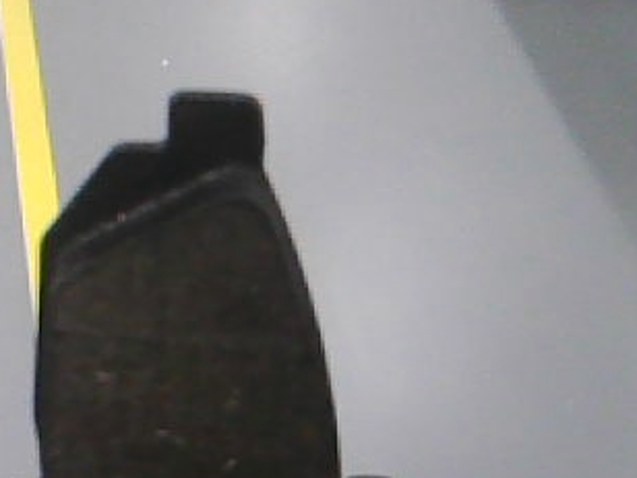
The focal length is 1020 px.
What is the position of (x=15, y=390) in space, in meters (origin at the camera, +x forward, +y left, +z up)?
(1.250, 0.382, -0.191)

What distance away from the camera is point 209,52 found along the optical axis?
72.92 inches

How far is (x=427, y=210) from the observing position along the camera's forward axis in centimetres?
172.9

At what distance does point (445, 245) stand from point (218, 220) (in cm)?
158.3

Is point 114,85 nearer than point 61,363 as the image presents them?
No

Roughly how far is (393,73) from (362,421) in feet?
2.657

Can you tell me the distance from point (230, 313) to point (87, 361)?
1.7cm

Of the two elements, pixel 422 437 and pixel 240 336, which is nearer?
pixel 240 336

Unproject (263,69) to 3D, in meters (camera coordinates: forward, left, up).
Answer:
(1.868, 0.101, 0.306)

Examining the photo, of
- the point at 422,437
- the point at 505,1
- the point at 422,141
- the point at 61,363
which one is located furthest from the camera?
the point at 505,1

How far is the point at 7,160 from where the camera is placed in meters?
1.519

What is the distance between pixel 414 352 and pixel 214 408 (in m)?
1.408

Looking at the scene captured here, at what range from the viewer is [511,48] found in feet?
7.030

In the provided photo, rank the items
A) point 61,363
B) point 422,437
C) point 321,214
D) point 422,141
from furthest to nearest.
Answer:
point 422,141 → point 321,214 → point 422,437 → point 61,363

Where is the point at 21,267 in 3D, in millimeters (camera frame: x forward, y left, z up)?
(1279, 381, -37)

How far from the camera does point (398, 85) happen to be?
194.9 centimetres

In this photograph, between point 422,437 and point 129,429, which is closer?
point 129,429

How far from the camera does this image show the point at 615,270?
5.778 feet

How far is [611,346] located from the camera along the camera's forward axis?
1.631m

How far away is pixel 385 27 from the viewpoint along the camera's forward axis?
2067mm

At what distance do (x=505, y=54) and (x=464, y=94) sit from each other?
0.188 m

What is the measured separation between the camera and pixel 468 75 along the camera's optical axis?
6.679 feet

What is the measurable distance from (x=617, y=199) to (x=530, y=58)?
392 millimetres
